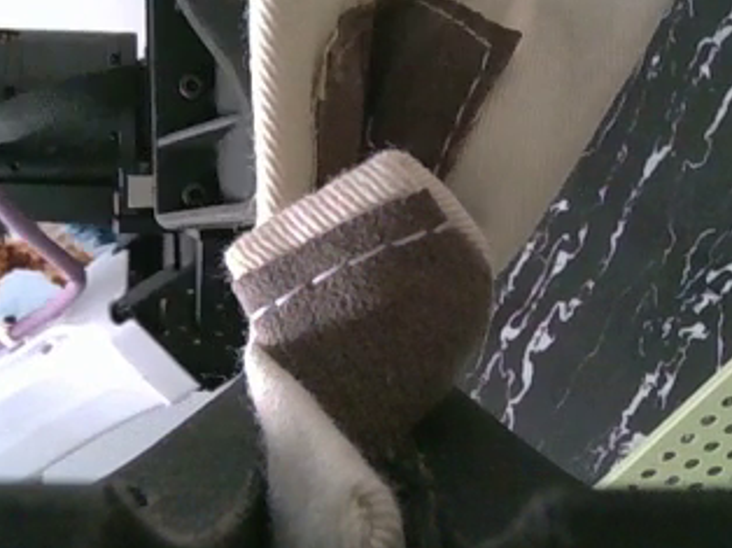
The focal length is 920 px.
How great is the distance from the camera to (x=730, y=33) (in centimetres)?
60.3

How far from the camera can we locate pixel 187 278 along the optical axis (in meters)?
0.357

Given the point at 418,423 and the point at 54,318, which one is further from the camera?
the point at 54,318

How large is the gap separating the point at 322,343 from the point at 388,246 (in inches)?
0.46

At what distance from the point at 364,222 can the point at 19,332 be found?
338 millimetres

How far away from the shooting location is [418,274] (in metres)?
0.090

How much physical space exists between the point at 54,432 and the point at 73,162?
130mm

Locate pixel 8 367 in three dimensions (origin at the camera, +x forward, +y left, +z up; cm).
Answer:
(38.5, 15.0, -3.9)

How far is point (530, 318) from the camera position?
716mm

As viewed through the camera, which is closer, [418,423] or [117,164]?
[418,423]

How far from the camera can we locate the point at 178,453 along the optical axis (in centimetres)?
8.7

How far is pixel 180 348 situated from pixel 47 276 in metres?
0.412

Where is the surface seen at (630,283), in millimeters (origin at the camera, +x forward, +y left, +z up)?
(624, -180, -6)

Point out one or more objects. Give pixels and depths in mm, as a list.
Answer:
- ribbed cuff (353, 299): 91 mm

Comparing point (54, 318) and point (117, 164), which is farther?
point (54, 318)

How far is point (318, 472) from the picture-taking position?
2.99 inches

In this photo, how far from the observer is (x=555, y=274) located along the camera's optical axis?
70.4 centimetres

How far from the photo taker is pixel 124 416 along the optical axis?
390 mm
